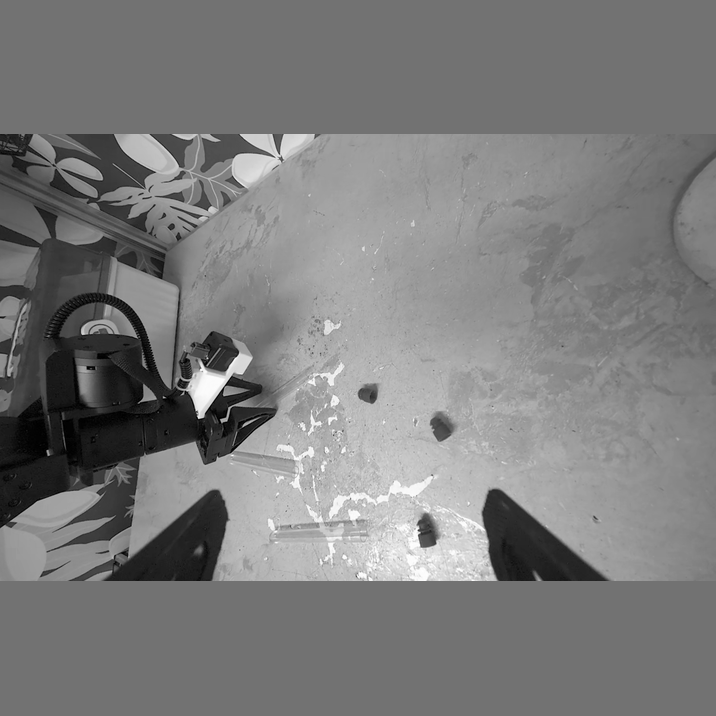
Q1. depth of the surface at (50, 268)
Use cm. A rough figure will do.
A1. 44

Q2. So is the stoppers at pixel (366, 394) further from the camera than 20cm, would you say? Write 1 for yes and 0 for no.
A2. 1

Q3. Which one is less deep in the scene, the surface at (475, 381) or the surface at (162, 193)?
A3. surface at (475, 381)

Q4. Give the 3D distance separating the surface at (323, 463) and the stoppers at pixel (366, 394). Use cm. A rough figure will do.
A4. 11

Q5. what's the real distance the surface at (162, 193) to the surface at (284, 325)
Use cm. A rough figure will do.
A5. 48

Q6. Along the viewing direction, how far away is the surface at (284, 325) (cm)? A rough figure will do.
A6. 42

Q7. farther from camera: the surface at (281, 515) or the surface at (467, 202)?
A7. surface at (281, 515)

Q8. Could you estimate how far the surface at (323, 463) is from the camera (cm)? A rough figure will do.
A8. 34

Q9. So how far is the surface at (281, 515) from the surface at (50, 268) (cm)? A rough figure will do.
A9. 55

